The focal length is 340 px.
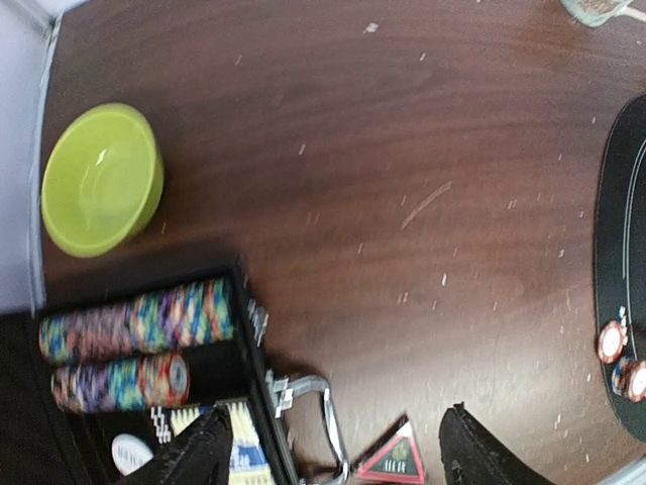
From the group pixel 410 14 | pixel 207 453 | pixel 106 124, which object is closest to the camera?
pixel 207 453

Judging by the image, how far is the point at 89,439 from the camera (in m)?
0.22

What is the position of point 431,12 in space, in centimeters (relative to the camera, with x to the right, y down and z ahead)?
(9.9, -24.1, 27.3)

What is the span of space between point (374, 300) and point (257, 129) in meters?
0.17

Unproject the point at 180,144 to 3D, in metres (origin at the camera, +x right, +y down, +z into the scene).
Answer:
(-0.130, -0.092, 0.261)

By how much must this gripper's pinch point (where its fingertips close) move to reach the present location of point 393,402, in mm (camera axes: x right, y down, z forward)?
(48, 68, 158)

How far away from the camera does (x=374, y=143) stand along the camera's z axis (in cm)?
26.3

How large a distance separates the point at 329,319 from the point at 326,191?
9.8 cm

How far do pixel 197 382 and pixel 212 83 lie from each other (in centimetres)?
25.3

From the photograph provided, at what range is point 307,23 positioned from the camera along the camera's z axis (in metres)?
0.27

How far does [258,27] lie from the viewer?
0.882 feet

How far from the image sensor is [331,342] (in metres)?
0.25

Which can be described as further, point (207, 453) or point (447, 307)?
point (447, 307)

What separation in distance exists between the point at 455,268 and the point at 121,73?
1.200 ft

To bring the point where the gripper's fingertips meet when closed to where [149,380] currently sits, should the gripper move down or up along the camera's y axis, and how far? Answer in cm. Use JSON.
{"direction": "down", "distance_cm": 3.9}

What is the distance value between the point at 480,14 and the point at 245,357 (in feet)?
1.28

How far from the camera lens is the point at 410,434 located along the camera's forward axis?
0.792 feet

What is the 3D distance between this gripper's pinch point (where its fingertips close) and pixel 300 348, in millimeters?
163

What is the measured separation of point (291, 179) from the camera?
261 mm

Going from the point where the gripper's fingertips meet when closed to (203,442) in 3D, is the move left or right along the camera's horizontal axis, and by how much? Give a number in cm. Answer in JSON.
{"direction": "left", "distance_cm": 3.4}

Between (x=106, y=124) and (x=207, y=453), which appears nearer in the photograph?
(x=207, y=453)

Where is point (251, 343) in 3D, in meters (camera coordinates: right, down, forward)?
(-0.054, 0.061, 0.219)

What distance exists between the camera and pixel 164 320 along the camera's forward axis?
20.8 centimetres

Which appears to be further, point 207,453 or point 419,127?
point 419,127

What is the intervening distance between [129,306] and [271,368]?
117 mm

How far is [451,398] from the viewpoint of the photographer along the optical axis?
0.25 metres

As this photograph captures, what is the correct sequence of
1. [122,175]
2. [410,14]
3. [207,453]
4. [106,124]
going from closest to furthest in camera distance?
[207,453]
[106,124]
[122,175]
[410,14]
